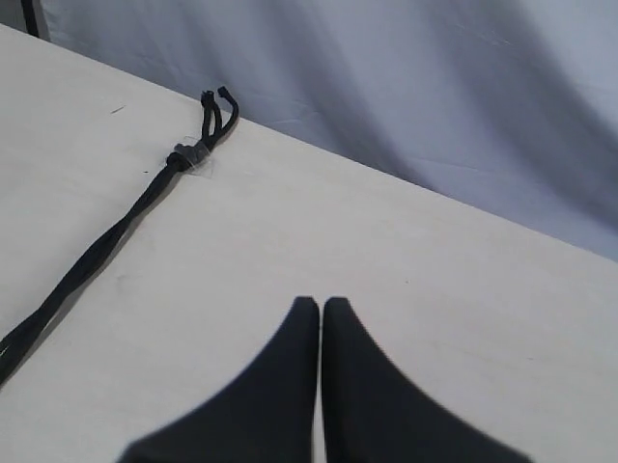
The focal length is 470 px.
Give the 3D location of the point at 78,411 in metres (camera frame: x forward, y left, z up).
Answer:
(0.345, 0.165, -0.143)

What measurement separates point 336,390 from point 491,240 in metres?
0.521

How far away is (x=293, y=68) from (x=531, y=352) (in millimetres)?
676

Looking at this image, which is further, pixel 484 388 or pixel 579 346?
pixel 579 346

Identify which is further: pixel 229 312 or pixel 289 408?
pixel 229 312

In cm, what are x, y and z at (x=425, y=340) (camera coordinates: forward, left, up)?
(44.5, -10.9, -11.9)

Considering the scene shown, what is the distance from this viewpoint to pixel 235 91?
1.015m

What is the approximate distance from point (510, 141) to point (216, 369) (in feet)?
2.257

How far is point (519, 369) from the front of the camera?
44.4cm

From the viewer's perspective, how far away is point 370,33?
0.839 meters

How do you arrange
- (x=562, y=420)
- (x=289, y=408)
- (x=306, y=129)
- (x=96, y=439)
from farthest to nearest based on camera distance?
1. (x=306, y=129)
2. (x=562, y=420)
3. (x=96, y=439)
4. (x=289, y=408)

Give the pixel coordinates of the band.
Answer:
(182, 157)

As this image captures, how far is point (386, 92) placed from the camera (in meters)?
0.889

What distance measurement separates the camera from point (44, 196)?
0.473 meters

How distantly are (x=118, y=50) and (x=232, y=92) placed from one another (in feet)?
0.916

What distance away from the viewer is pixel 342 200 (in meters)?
0.556

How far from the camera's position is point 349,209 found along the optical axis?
546 mm

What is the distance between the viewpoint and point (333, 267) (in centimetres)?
48.3
